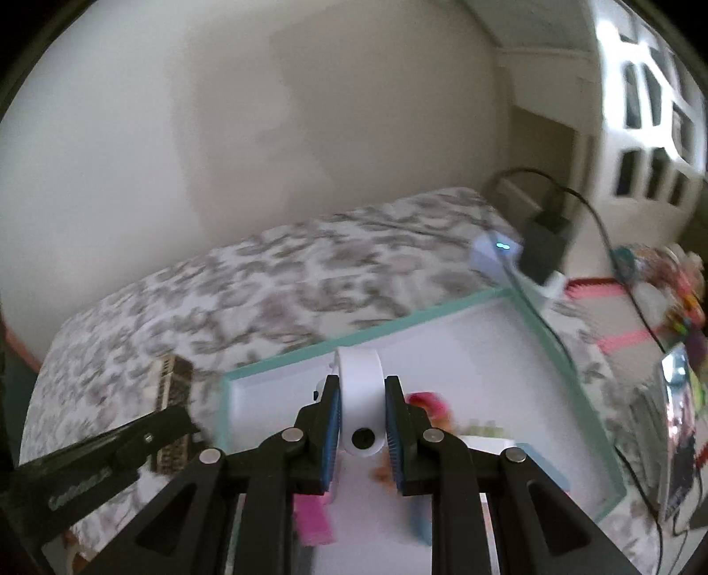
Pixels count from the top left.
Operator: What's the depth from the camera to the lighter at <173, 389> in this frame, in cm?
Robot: I'd estimate 24.5 cm.
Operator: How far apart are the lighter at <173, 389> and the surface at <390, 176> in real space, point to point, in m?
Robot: ~0.470 m
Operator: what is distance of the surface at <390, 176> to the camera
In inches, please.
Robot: About 17.7 in.
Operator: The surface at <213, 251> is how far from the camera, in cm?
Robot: Roughly 44.4 cm.
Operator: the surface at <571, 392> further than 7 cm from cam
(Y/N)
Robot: Y
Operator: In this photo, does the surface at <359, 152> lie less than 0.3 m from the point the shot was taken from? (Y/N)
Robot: N
